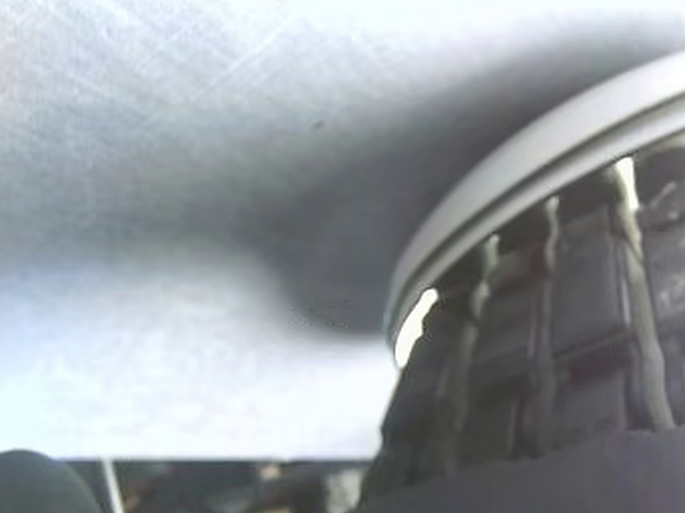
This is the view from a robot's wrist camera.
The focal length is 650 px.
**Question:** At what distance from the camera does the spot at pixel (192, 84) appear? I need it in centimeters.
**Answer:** 15.5 cm.

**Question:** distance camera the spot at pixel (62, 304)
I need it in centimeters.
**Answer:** 20.8 cm.

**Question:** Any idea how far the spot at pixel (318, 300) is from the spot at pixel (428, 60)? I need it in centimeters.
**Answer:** 10.9 cm.

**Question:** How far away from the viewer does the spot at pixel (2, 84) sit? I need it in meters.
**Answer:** 0.147 m.

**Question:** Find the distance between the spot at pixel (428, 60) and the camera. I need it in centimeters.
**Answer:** 16.2 cm.

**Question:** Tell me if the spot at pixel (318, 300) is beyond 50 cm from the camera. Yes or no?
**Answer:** No.

